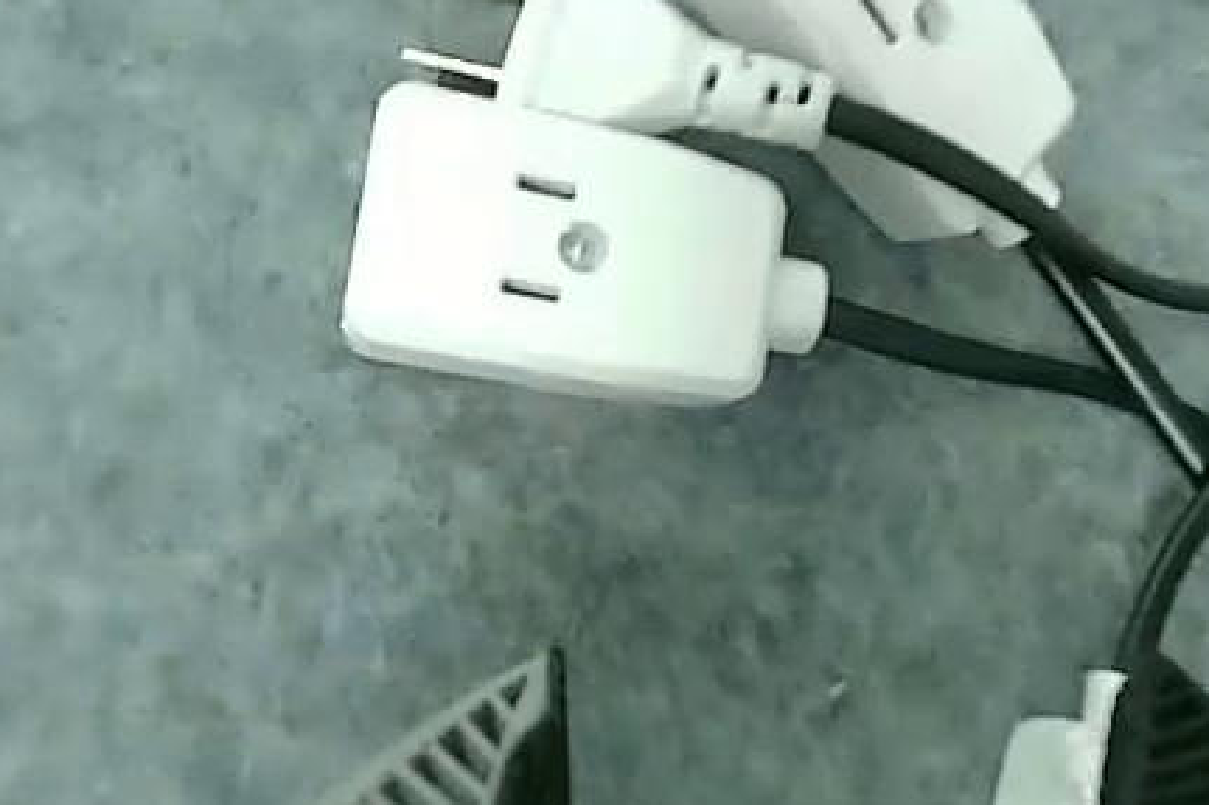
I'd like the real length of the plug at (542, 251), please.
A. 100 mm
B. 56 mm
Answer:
B.
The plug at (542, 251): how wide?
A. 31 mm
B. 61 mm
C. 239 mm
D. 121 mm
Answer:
A.
